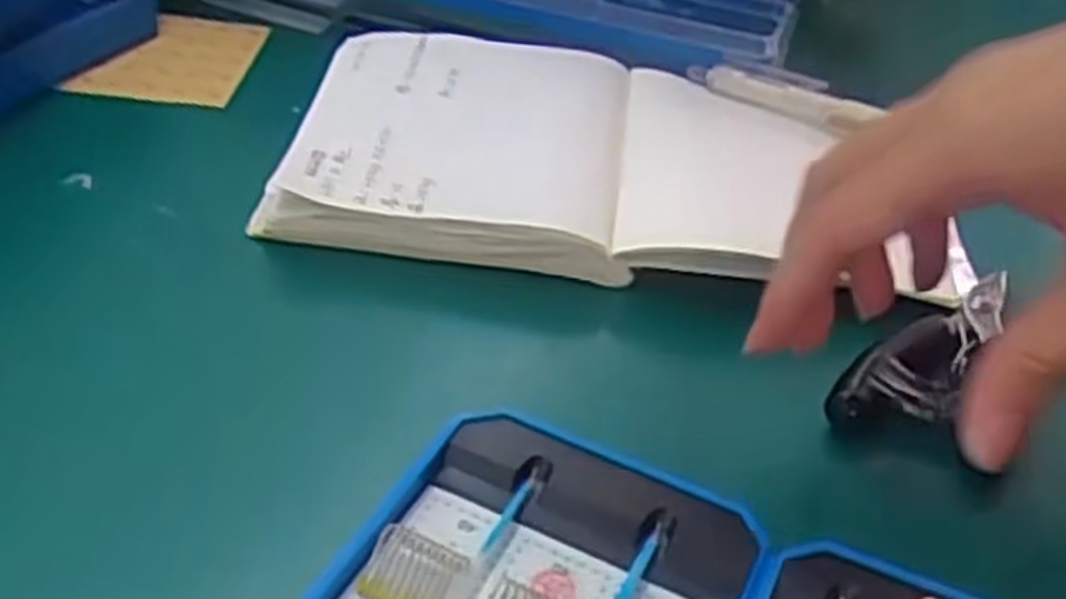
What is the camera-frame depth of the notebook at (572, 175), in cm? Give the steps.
Edge pixels: (298, 124), (800, 190)
Real span parallel to the image plane ~ 18.7 cm
Apparent span = sqrt((800 - 298)**2 + (190 - 124)**2) = 506 px
Focal length ~ 1080 px
Depth = focal length * real span / apparent span = 1080 * 18.7 / 506 = 39.9 cm
